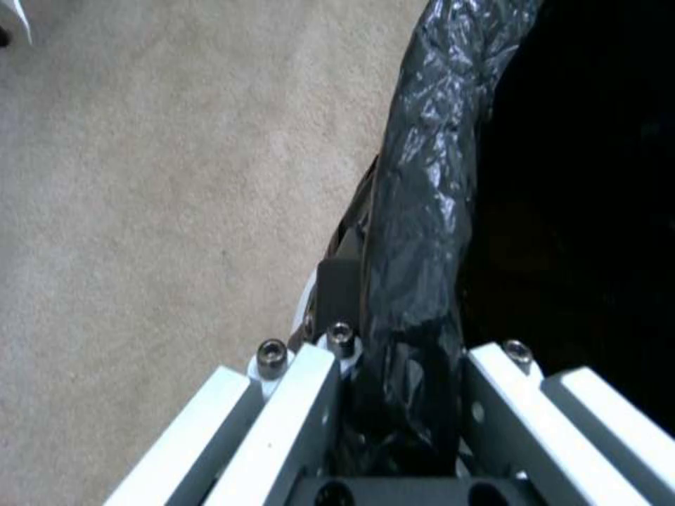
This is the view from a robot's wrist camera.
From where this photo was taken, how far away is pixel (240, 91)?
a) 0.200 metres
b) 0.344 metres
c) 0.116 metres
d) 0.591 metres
d
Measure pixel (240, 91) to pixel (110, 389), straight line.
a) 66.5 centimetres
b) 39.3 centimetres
b
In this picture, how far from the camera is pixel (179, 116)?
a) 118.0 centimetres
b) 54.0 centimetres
b
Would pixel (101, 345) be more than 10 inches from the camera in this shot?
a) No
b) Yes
b
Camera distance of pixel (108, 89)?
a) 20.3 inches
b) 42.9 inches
a
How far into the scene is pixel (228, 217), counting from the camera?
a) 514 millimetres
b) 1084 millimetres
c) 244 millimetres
a
